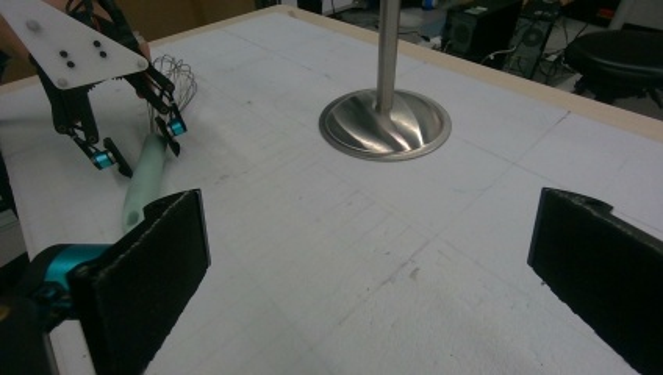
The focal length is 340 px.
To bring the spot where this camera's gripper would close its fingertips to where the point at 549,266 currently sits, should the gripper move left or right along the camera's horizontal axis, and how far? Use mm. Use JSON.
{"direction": "right", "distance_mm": 47}

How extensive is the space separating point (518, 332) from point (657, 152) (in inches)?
10.13

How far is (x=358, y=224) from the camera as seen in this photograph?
0.910 ft

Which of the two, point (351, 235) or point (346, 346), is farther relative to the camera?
point (351, 235)

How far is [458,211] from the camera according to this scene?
11.08 inches

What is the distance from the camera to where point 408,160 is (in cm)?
33.3

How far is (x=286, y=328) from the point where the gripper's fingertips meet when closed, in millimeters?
140

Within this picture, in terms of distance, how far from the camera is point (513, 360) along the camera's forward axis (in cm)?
19.6

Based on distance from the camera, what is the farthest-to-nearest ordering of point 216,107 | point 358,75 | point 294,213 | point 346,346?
point 358,75
point 216,107
point 294,213
point 346,346

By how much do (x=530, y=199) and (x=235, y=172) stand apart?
0.269 m

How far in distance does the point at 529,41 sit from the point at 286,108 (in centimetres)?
151.4

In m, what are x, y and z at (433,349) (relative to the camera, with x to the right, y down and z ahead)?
(0.062, 0.097, 0.203)

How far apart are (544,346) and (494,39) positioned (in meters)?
1.662

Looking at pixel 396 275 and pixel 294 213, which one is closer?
pixel 396 275

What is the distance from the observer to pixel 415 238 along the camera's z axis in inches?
10.38

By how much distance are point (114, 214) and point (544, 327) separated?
1.127 ft

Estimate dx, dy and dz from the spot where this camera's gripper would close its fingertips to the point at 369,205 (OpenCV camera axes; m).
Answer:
(0.024, 0.009, 0.180)

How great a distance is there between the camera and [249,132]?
38.7 cm

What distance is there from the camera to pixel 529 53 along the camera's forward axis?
59.58 inches

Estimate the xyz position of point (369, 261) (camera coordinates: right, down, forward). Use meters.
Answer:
(0.029, 0.055, 0.251)

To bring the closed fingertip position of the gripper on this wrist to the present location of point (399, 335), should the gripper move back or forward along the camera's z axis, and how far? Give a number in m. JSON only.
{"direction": "forward", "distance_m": 0.098}

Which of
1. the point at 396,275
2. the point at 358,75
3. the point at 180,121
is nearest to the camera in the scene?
the point at 396,275

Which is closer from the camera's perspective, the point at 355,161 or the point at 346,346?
the point at 346,346

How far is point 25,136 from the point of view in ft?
1.332

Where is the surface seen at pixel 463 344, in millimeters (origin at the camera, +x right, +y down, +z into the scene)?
(80, 95, 204)

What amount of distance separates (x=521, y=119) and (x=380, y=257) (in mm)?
247

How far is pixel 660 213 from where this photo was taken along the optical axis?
0.268 m
